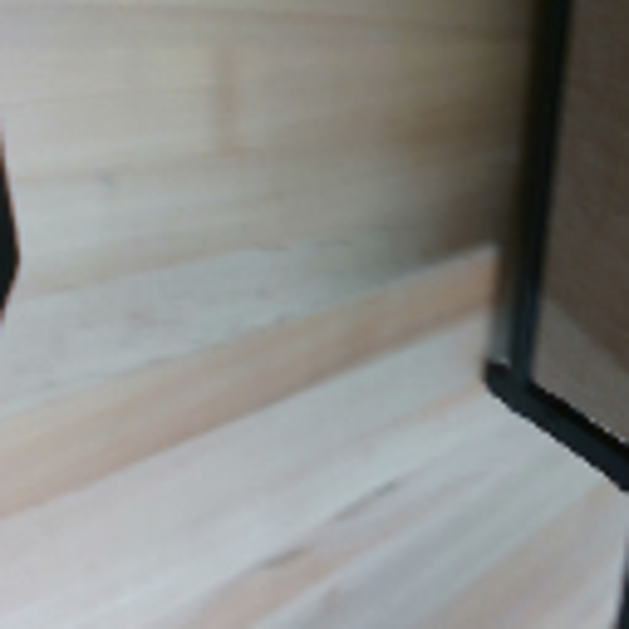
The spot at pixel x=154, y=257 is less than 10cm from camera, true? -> No
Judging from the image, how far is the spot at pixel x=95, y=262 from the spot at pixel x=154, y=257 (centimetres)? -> 2.7
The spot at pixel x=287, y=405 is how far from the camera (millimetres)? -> 351
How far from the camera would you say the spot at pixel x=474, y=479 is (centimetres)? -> 48.7
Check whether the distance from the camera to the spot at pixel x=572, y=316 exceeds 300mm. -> Yes
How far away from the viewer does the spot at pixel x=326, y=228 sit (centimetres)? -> 34.0
